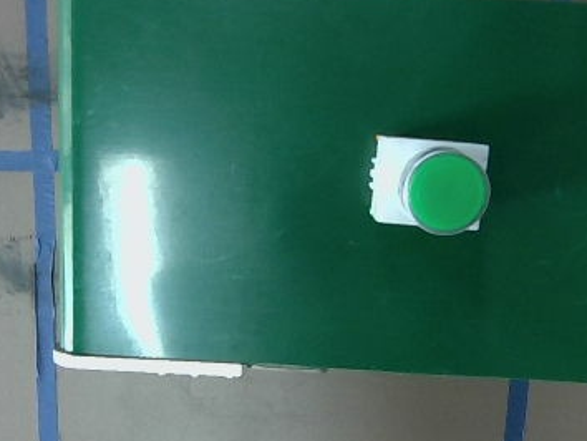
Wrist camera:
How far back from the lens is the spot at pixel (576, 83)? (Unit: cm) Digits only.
29.4
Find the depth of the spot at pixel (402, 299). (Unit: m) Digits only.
0.308
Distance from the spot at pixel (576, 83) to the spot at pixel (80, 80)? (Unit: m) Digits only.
0.189
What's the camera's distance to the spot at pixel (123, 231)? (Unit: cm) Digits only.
30.6
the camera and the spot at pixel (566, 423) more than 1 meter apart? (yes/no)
No.
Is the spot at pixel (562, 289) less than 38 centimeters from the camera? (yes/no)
Yes.
